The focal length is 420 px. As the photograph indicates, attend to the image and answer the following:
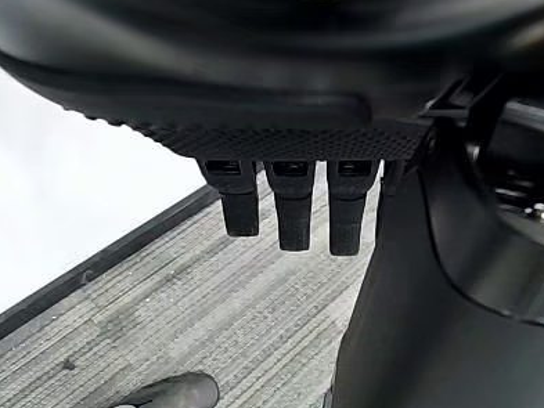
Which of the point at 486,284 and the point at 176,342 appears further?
the point at 176,342

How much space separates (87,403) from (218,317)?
0.630 ft

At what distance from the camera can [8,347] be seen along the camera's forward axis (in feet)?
1.837

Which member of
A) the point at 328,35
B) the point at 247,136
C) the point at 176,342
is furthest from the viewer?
the point at 176,342

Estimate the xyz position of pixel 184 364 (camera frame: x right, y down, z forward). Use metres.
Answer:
(-0.120, 0.223, 0.593)

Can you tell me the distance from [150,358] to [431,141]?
60.2 centimetres

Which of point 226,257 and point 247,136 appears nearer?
point 247,136

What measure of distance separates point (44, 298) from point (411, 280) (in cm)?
60.3

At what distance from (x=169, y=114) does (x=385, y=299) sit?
0.145 ft

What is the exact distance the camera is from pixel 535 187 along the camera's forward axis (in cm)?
5.7

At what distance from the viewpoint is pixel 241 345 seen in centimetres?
60.9

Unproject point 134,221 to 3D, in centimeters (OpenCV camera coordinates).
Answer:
(-18.3, 2.6, 60.3)

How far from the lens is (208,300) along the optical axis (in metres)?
0.613

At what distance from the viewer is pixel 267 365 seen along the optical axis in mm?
610

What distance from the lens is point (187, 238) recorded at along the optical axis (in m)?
0.623

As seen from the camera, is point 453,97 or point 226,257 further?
point 226,257

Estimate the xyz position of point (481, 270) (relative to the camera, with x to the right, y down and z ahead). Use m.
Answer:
(0.028, 0.009, 0.053)

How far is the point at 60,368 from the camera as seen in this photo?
0.570 meters

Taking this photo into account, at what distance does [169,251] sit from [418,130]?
0.580m

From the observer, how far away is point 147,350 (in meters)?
0.590

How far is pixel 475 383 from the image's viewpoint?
2.34 inches

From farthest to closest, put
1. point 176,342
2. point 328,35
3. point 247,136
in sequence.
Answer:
point 176,342
point 247,136
point 328,35

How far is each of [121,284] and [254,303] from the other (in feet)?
0.595
